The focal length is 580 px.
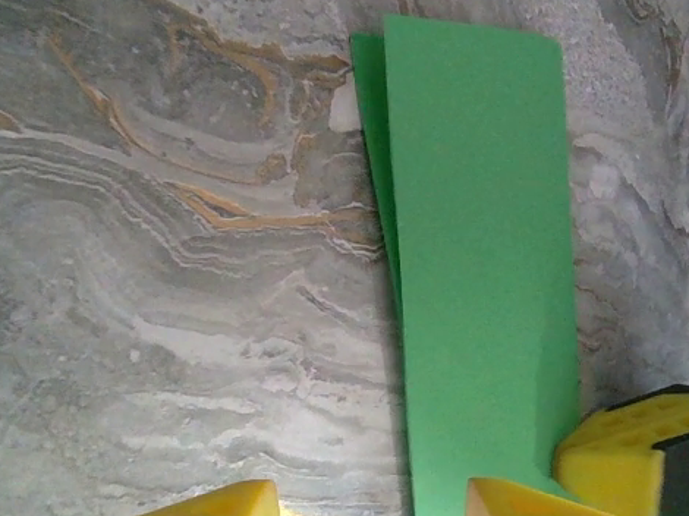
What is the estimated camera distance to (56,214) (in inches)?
4.72

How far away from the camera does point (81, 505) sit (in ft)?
0.40

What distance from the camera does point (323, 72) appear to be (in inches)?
6.24

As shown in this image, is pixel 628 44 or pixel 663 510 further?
pixel 628 44

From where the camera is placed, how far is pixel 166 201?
0.13 metres

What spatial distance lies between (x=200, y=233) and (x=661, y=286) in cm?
24.0

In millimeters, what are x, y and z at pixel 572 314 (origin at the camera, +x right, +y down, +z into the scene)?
(92, 23, 227)

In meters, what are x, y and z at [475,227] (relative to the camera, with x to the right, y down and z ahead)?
(0.044, -0.010, 0.191)

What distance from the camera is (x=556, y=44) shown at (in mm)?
219

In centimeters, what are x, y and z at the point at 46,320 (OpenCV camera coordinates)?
(-6.1, 1.3, 11.9)

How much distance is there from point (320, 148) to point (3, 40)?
0.244 ft

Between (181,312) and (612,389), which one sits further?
(612,389)

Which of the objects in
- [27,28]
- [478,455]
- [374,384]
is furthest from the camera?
[478,455]

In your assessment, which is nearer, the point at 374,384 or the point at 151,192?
the point at 151,192

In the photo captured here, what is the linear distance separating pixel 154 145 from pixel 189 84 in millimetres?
17

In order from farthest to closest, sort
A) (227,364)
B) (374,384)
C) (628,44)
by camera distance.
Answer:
(628,44) → (374,384) → (227,364)

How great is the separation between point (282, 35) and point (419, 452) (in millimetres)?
129

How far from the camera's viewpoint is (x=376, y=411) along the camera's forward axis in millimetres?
172

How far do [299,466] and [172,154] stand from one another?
8.8 cm

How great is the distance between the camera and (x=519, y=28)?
0.21 m

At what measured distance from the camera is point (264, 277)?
0.15 m

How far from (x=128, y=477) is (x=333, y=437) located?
5.7cm

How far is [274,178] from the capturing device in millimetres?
150
